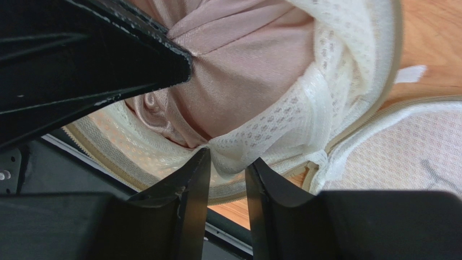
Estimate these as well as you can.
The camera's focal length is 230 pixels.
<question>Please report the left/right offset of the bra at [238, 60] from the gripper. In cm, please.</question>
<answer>0.5 to the right</answer>
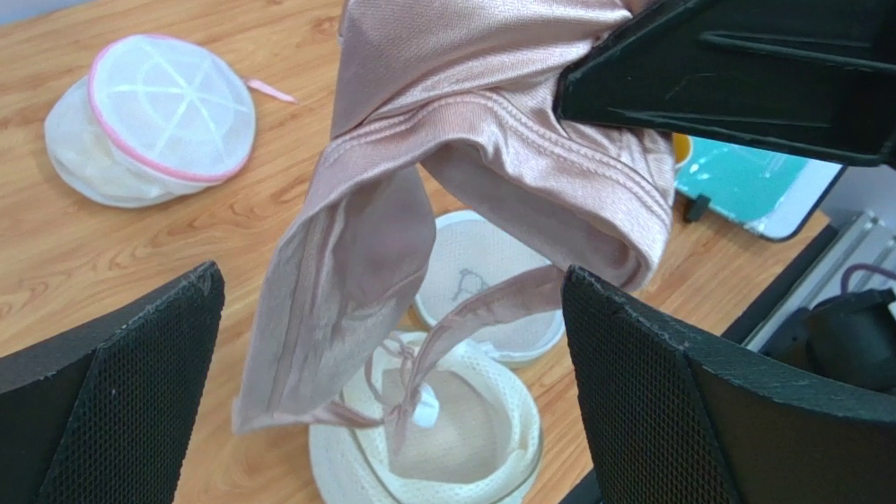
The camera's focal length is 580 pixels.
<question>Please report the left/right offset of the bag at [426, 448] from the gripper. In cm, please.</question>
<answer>2.6 to the right</answer>
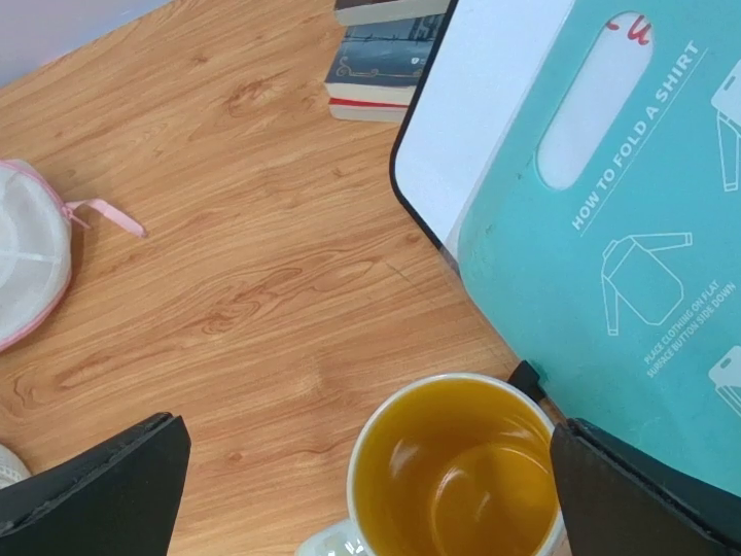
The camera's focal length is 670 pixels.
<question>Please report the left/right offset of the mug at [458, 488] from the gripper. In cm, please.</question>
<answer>4.9 to the right</answer>
